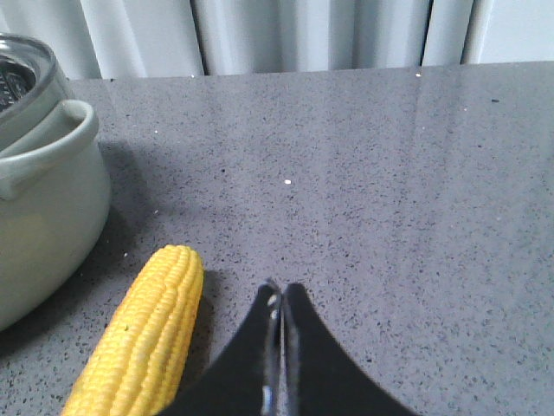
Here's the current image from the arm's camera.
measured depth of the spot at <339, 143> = 444 millimeters
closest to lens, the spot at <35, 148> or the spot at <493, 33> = The spot at <35, 148>
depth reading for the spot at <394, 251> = 319 millimeters
